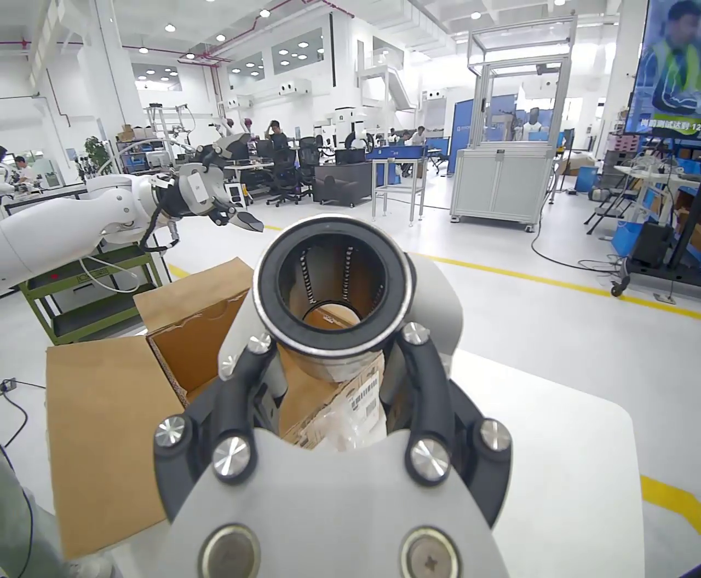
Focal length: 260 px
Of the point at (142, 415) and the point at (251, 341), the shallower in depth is the point at (251, 341).
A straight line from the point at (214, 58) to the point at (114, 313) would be 264.3 in long.
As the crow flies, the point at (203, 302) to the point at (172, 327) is 2.6 in.
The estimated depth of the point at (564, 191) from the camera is 167.6 in.
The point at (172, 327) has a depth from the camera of 17.0 in.
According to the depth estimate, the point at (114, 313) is 63.1 in from the camera.
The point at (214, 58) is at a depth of 219.7 in.
